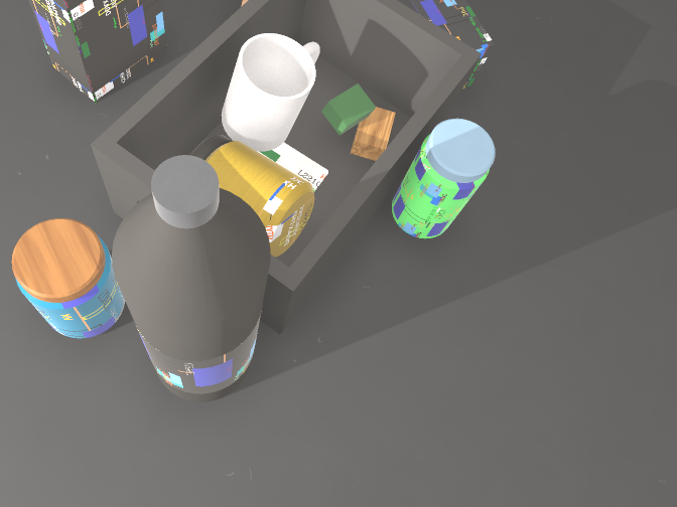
(1) Between the block at (373, 134) and the bottle at (193, 279), which is at greater depth?
Solution: The block.
(2) Between point (79, 42) and point (301, 31), which is at greater depth?
Solution: Point (301, 31).
(3) Please report the distance between the lens and the mug at (275, 76). Roughly is fine.
Solution: Approx. 59 cm.
(4) What's the z-distance of point (453, 306) from the camera? Roughly is fine.
Solution: Approx. 62 cm.
(5) Give me the range from the camera to point (372, 62). Roughly is fine.
Solution: Approx. 67 cm.
(6) what depth is point (573, 306) at
Roughly is fine.
Solution: Approx. 65 cm.
(7) Out of point (256, 61) and point (568, 269), which is closer in?
Solution: Point (256, 61).
(8) how far apart the mug at (275, 76) and the block at (373, 134)
Roughly is fine.
Solution: Approx. 12 cm.
